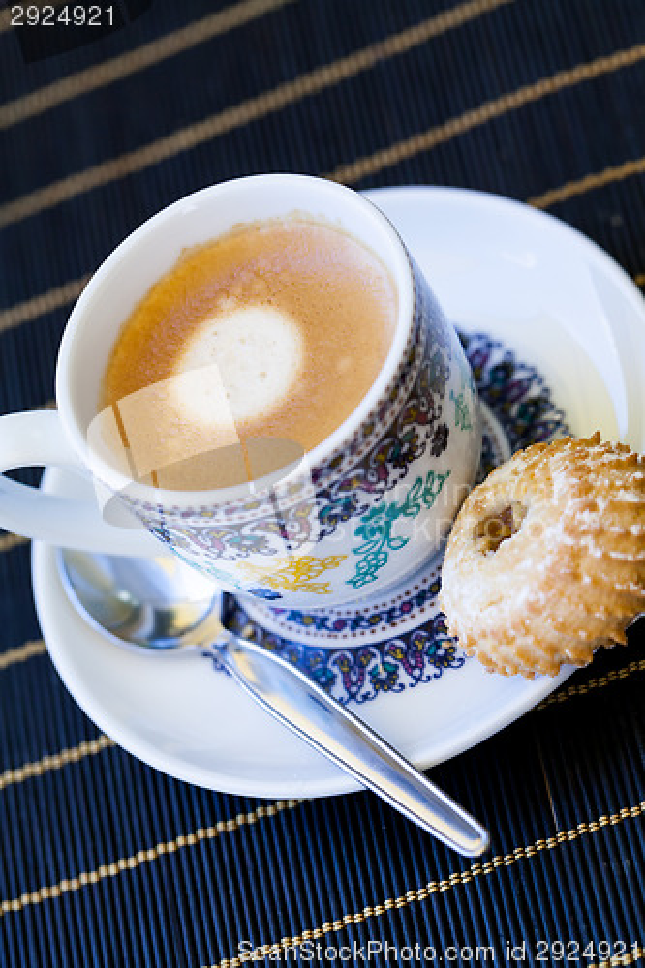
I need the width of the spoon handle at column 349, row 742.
1.1 cm.
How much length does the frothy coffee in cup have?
7.0 cm.
